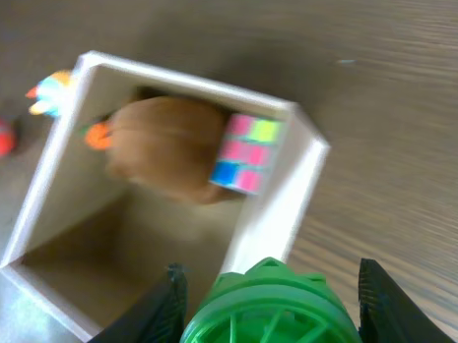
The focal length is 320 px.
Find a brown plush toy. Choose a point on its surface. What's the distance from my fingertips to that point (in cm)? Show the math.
Where the fingertips would meet: pixel (259, 282), depth ~ 9.5 cm
Brown plush toy: pixel (167, 128), depth ~ 21.3 cm
Ahead = object depth - fingertip depth = 21.3 - 9.5 = 11.8 cm
Right of the fingertips ~ -6.1 cm
Down from the fingertips ~ -5.9 cm
Straight-line distance = sqrt(ahead**2 + right**2 + down**2) = sqrt(11.8**2 + (-6.1)**2 + (-5.9)**2) = 14.5 cm
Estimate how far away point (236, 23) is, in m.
0.336
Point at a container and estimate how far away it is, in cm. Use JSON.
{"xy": [101, 234], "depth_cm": 32.4}
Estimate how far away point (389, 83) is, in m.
0.262
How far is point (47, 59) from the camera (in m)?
0.450
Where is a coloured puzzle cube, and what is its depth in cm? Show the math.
Pixel: (241, 167)
Edge pixels: (234, 190), (258, 118)
Size in the image = sqrt((258 - 234)**2 + (190 - 118)**2) = 76 px
True size ~ 5.2 cm
Depth = focal length * true size / size in the image = 320 * 5.2 / 76 = 21.9 cm
